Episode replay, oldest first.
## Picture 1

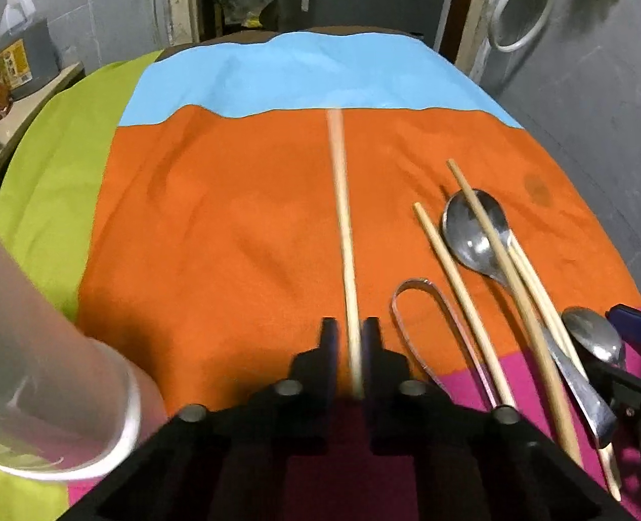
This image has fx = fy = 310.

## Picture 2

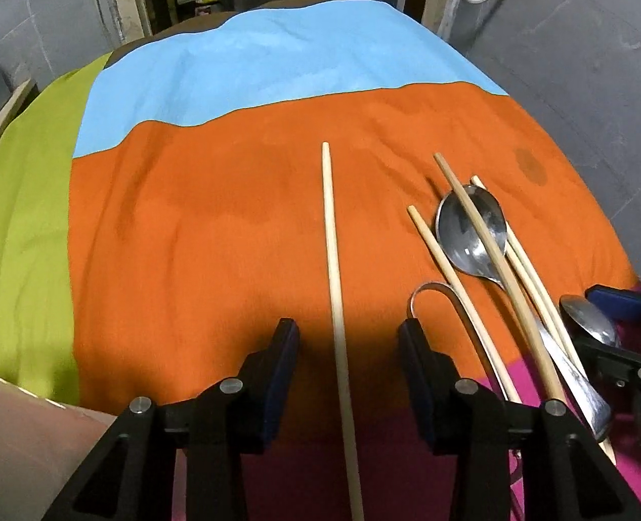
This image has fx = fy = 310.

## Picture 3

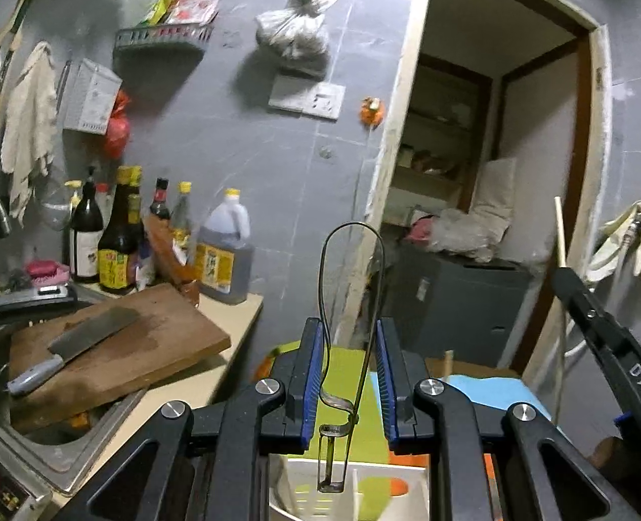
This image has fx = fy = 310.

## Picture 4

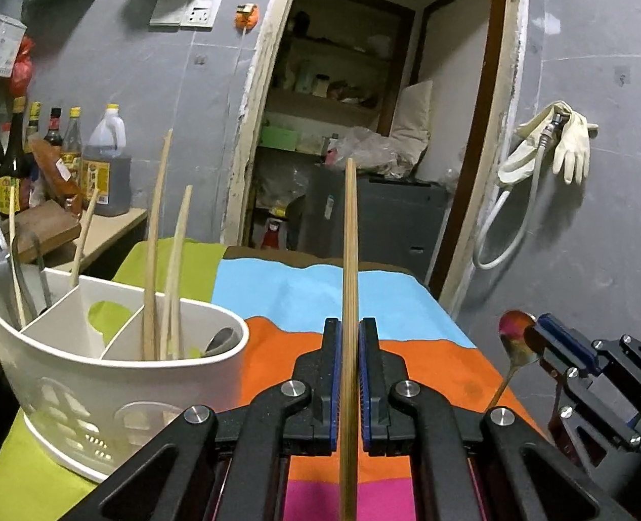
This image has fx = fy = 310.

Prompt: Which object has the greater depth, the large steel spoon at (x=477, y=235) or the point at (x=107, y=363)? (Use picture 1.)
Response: the large steel spoon at (x=477, y=235)

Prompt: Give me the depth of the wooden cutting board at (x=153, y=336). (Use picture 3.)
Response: approx. 41.9 cm

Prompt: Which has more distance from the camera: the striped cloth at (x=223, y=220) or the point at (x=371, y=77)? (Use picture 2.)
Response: the point at (x=371, y=77)

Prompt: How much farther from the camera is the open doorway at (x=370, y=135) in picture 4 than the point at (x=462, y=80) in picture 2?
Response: 108.4 cm

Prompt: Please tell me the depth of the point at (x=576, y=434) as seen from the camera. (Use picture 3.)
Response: approx. 64.8 cm

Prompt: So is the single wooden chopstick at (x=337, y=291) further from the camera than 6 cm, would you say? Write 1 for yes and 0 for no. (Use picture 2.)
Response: 1

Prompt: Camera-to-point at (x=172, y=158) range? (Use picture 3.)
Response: approx. 70.2 cm

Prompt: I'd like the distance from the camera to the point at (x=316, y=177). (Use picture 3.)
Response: approx. 71.3 cm

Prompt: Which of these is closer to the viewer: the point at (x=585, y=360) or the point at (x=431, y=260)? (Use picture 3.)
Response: the point at (x=585, y=360)

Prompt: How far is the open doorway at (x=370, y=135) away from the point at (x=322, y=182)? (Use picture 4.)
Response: approx. 30.5 cm

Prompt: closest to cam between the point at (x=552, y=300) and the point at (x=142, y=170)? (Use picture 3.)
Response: the point at (x=142, y=170)

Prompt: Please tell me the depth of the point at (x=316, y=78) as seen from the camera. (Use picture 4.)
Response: approx. 175.8 cm

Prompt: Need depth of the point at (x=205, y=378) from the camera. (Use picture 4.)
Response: approx. 11.9 cm

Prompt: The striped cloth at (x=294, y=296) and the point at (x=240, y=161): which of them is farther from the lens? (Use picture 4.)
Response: the point at (x=240, y=161)

